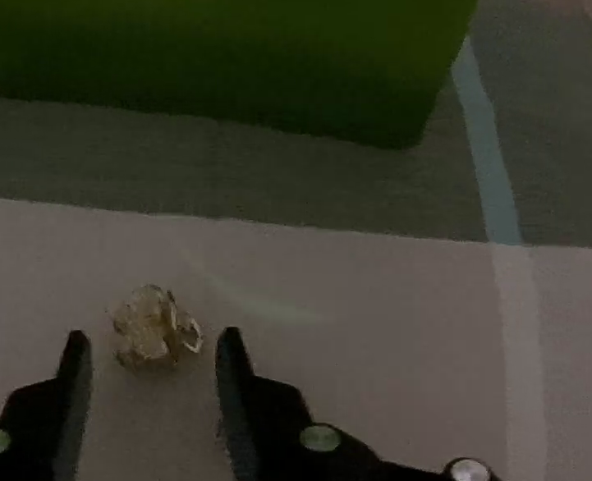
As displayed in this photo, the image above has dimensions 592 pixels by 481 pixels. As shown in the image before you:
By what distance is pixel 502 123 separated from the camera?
0.663 feet

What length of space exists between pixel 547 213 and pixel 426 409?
3.68 inches

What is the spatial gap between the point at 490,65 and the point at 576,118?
0.05 metres

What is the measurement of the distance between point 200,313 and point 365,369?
5.1 cm

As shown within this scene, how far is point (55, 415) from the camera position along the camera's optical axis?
0.08 meters

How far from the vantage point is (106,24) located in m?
0.14

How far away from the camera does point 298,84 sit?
0.524 feet

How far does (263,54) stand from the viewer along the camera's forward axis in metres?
0.15

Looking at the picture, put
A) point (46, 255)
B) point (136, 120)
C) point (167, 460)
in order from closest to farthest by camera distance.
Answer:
point (167, 460)
point (46, 255)
point (136, 120)

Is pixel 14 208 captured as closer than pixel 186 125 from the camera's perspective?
Yes

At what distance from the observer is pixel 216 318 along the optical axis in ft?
0.47

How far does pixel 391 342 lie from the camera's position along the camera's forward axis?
0.486 ft

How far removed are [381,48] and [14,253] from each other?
0.13 metres

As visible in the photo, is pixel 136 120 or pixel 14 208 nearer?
pixel 14 208

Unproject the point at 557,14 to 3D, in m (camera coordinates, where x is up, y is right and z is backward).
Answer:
(0.131, 0.173, -0.263)

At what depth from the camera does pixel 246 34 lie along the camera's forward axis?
142 millimetres

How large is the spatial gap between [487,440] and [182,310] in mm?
100

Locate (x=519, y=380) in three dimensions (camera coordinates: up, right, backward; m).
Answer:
(-0.044, 0.075, -0.148)

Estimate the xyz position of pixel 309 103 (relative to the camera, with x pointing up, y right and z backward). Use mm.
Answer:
(46, 6, -167)

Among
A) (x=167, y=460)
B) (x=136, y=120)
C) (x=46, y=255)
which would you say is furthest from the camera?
(x=136, y=120)

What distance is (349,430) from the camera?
5.27 inches

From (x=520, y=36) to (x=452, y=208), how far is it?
0.441ft

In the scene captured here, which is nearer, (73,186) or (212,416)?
(212,416)
